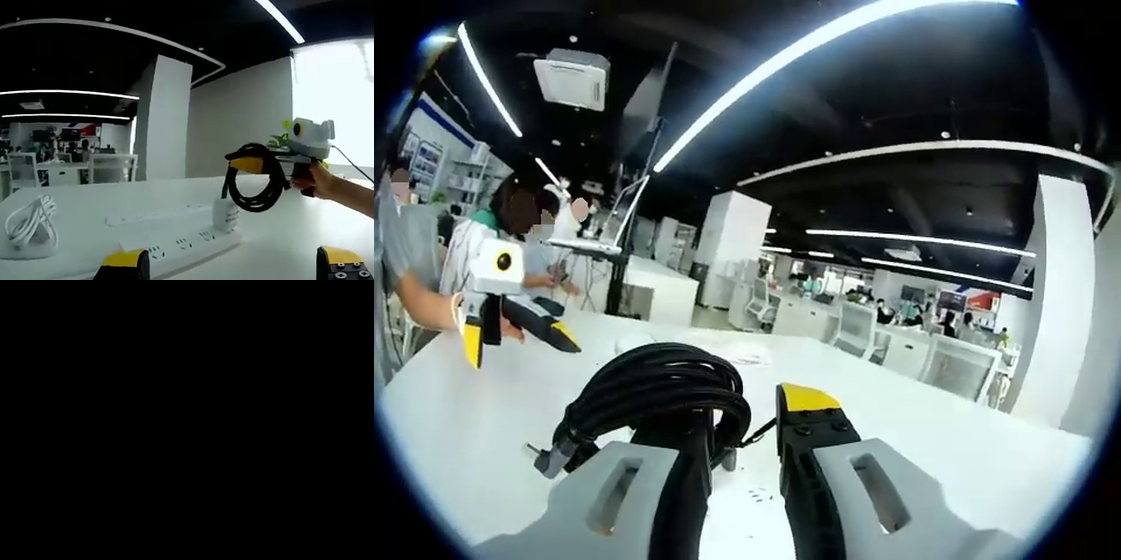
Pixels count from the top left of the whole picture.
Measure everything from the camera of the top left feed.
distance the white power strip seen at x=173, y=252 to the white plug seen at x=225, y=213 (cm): 10.5
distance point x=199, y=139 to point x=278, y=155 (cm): 343.9
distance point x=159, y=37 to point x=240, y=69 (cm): 150.8
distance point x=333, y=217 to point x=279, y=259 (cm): 28.5
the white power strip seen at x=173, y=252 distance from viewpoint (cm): 20.9
